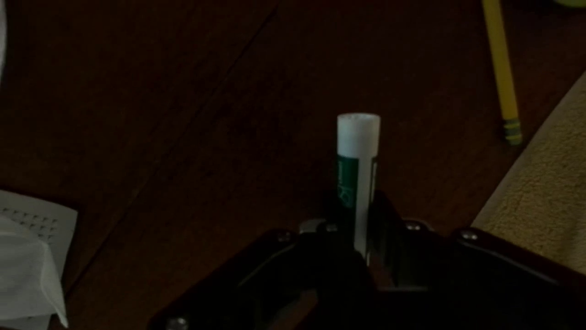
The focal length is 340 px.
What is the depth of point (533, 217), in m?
0.192
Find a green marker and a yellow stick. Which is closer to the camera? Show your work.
Green marker: at (359, 125), depth ≈ 14.1 cm
Yellow stick: at (493, 15), depth ≈ 16.8 cm
Depths: 14.1 < 16.8
Closer: green marker
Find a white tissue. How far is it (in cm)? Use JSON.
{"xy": [31, 291], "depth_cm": 14.8}
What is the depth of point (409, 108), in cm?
17.1
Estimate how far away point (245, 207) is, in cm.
16.6
